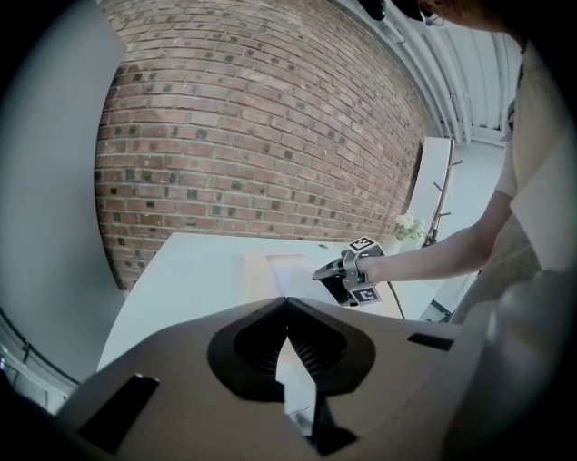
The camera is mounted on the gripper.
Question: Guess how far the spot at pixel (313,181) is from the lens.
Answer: 67.2 cm

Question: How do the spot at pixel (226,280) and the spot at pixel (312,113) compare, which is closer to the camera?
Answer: the spot at pixel (226,280)

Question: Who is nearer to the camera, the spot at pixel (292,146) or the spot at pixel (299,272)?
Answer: the spot at pixel (299,272)

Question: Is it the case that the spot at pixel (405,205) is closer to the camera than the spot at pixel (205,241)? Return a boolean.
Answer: false

